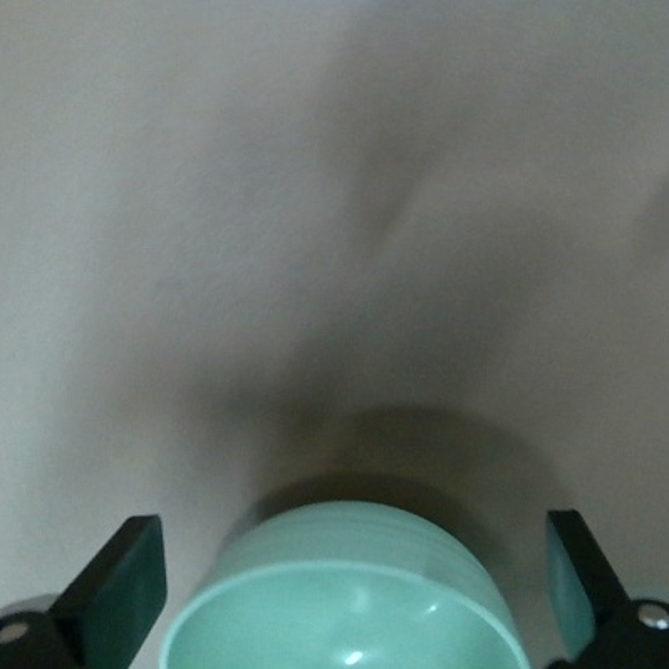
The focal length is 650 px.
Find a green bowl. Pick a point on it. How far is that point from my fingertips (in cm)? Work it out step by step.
Where the fingertips would meet: at (358, 520), depth ≈ 16.4 cm
Green bowl: at (351, 592), depth ≈ 25.8 cm
Ahead = object depth − fingertip depth = 25.8 − 16.4 = 9.4 cm
Right of the fingertips ≈ -0.9 cm
Down from the fingertips ≈ 6.4 cm
Total distance = √(ahead² + right² + down²) = √(9.4² + (-0.9)² + 6.4²) = 11.4 cm
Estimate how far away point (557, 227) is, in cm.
20.9
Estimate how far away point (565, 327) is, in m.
0.224
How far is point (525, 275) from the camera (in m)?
0.216
